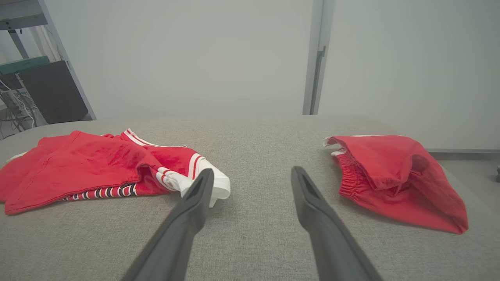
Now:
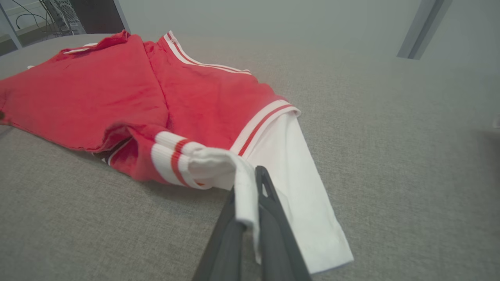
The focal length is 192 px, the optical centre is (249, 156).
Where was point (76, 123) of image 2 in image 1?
[93, 182]
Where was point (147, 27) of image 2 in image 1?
[110, 110]
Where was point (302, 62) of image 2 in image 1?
[231, 128]
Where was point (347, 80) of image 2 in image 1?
[255, 135]
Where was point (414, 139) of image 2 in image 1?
[286, 159]
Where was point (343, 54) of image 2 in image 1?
[255, 120]
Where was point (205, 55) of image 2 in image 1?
[168, 131]
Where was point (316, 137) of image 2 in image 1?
[237, 166]
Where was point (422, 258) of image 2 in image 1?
[284, 206]
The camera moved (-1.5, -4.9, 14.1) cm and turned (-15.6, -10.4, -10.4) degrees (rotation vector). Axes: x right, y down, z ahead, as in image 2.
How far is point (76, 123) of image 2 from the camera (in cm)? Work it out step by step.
In image 1: (93, 182)
Lens distortion: small
With the camera's turn undone = (93, 182) rotated by (15.6, 10.4, 10.4) degrees = (144, 107)
Parallax in x = 144 - 76 = 68 px
Pixels from centre = 144 - 249 = -105 px
Depth = (focal length · move right - pixels from centre · move ahead) / parallax = (192 · (-1.5) - (-105) · 14.1) / 68 = (-288 - (-1480.5)) / 68 = 1192.5 / 68 = 17.5 cm
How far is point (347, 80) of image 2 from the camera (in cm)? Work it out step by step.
In image 1: (255, 135)
Lens distortion: small
With the camera's turn undone = (255, 135) rotated by (15.6, 10.4, 10.4) degrees = (301, 83)
Parallax in x = 301 - 347 = -46 px
Pixels from centre = 301 - 249 = 52 px
Depth = (focal length · move right - pixels from centre · move ahead) / parallax = (192 · (-1.5) - 52 · 14.1) / (-46) = (-288 - 733.2) / (-46) = -1021.2 / (-46) = 22.2 cm
